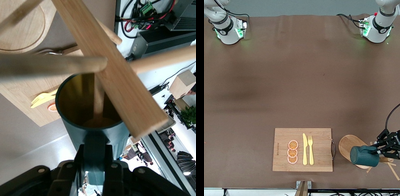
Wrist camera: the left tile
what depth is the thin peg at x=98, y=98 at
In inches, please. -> 5.1 in.
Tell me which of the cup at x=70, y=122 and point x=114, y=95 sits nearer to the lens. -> Point x=114, y=95.
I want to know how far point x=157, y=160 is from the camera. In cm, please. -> 40.1 cm.
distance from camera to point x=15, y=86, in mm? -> 402 mm.
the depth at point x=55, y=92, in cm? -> 48.3 cm.
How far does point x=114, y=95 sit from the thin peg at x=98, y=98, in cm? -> 3.3 cm.
